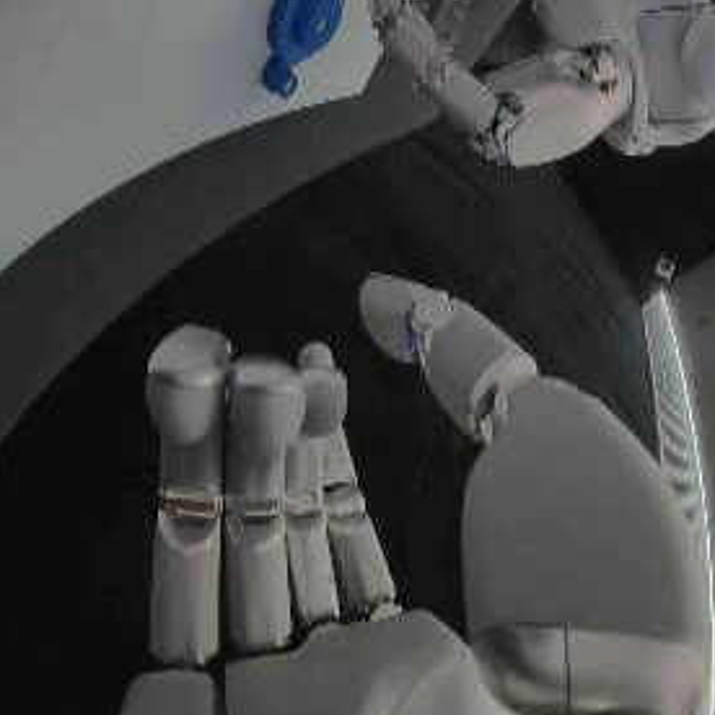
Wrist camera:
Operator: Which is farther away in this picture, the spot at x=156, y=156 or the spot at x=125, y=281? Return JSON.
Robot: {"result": "spot at x=125, y=281"}
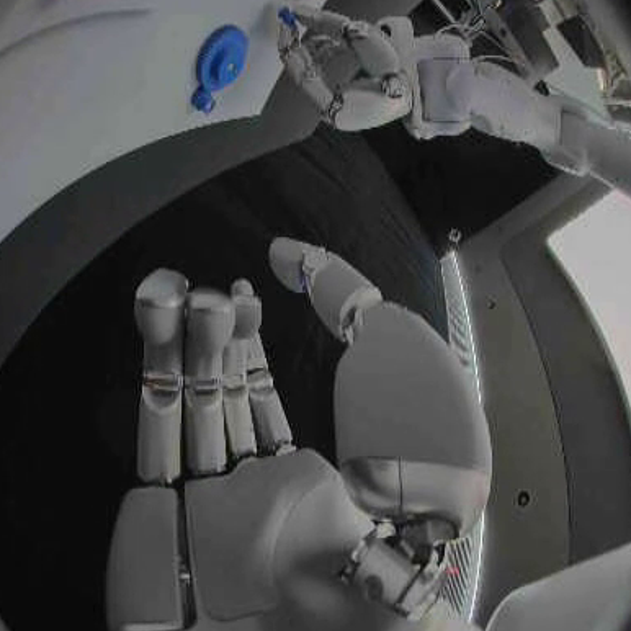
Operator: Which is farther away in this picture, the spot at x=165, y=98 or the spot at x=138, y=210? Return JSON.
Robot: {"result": "spot at x=138, y=210"}
